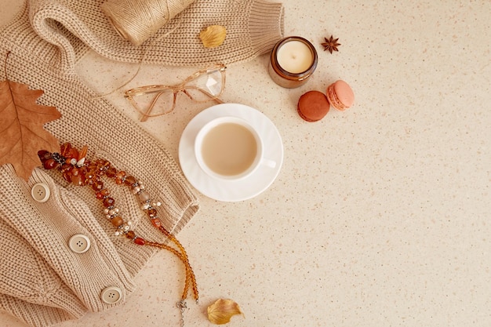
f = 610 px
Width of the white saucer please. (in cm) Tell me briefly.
About 14.4 cm, judging by the image.
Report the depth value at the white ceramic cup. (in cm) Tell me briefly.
82.6 cm or so.
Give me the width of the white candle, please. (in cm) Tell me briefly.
5.2 cm
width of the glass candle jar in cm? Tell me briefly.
Close to 6.4 cm.
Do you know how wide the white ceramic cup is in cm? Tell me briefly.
It's about 8.7 cm across.
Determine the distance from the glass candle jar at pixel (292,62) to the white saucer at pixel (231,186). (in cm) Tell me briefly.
Somewhere around 18.9 cm.
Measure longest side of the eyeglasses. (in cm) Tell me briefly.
Somewhere around 13.6 cm.
